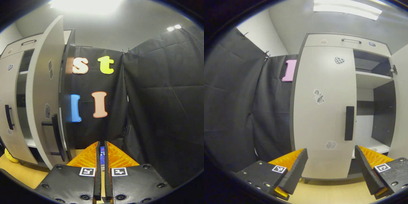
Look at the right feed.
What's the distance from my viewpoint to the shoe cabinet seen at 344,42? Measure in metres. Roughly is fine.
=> The shoe cabinet seen at 344,42 sits 0.36 m from the camera.
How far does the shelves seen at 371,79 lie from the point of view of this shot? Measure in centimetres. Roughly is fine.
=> The distance between the lens and the shelves seen at 371,79 is 39 cm.
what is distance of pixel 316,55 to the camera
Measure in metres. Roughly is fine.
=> The distance from the camera to pixel 316,55 is 0.38 m.
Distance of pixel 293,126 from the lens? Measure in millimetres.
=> Relative to the camera, pixel 293,126 sits at a depth of 361 mm.
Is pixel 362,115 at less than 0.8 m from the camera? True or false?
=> true
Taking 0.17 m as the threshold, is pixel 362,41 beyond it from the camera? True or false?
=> true
